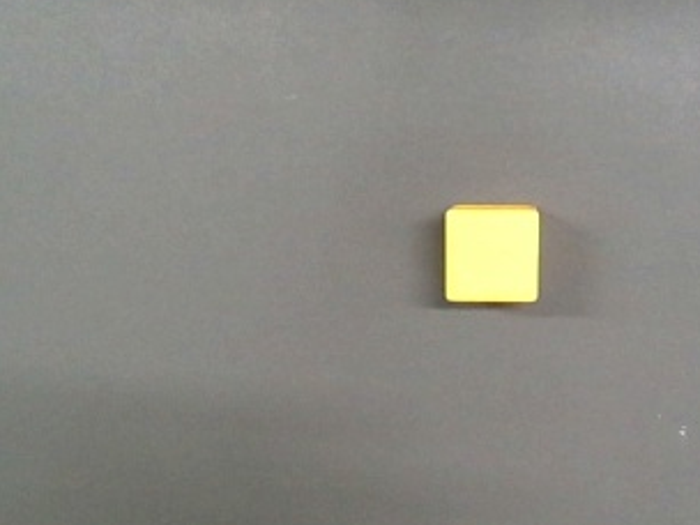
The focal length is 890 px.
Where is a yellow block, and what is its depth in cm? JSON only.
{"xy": [493, 240], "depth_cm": 48.0}
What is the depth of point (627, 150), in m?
0.52
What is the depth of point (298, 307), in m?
0.55
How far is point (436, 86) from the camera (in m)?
0.52
